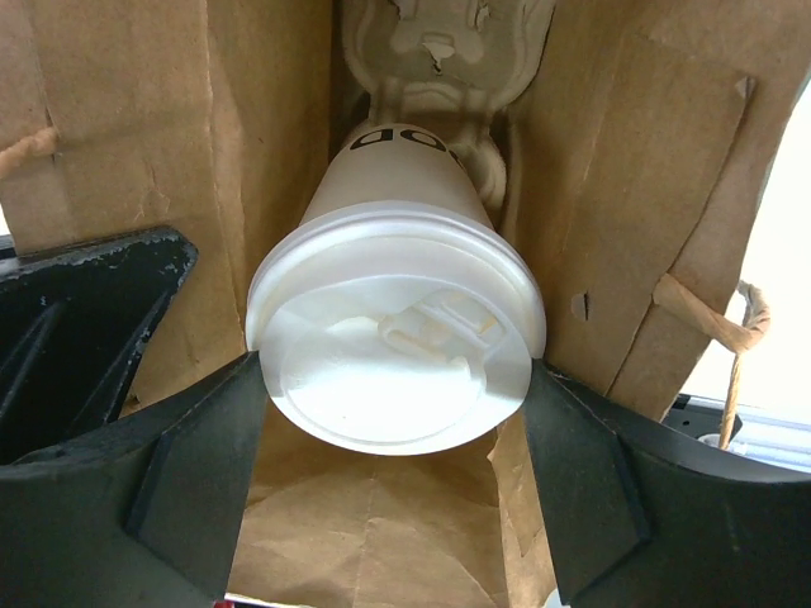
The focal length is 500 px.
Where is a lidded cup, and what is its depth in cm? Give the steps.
Position in the image: (397, 298)
Opposite edges: (265, 383), (495, 234)
Size in the image = √((495 - 265)² + (383 - 234)²) = 274 px
Real size ≈ 7.5 cm
Distance from the camera = focal length · real size / size in the image = 500 · 7.5 / 274 = 13.7 cm
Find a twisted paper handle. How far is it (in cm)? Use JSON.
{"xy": [705, 317], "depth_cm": 9.4}
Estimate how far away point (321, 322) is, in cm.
13.0
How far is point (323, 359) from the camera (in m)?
0.136
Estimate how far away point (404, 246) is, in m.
0.125
